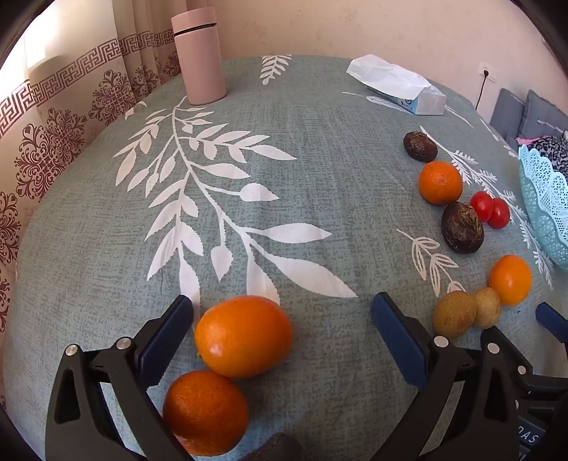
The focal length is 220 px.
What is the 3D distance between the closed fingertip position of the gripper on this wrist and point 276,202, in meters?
0.061

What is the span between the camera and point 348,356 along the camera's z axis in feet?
0.301

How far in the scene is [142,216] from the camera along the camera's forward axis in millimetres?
148

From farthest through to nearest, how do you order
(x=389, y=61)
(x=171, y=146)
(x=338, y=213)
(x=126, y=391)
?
1. (x=389, y=61)
2. (x=171, y=146)
3. (x=338, y=213)
4. (x=126, y=391)

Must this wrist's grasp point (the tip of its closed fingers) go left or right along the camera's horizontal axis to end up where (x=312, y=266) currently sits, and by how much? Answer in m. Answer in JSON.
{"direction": "right", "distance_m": 0.018}

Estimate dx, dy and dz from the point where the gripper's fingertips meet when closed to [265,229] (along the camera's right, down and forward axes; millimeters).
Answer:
(-10, -37, 7)

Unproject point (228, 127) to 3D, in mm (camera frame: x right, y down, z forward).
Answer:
(-59, -118, 216)

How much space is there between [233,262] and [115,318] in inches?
3.42

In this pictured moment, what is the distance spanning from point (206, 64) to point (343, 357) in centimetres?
36.2

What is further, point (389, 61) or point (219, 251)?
point (389, 61)

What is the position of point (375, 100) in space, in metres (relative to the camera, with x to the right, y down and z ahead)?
(0.142, -0.203, 0.264)

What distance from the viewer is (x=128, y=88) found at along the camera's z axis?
0.308 m

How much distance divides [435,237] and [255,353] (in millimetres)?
141

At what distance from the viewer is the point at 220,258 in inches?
4.98

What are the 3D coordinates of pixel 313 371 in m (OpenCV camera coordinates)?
(0.015, 0.065, 0.088)

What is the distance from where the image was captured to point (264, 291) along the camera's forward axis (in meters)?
0.114

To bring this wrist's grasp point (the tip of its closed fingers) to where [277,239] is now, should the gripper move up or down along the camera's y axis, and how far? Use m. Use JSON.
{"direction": "up", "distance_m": 0.032}

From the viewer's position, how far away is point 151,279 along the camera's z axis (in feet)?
0.384

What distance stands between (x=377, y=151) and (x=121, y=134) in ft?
1.083

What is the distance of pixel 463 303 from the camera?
0.081 meters

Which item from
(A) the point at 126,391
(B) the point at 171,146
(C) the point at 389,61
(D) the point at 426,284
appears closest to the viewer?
(A) the point at 126,391

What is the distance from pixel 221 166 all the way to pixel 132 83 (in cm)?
44.4

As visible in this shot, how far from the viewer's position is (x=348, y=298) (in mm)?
110

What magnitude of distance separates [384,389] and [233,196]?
0.509 ft

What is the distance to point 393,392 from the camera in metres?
0.076

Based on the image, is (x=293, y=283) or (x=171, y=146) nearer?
(x=293, y=283)

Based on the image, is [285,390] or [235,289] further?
[235,289]
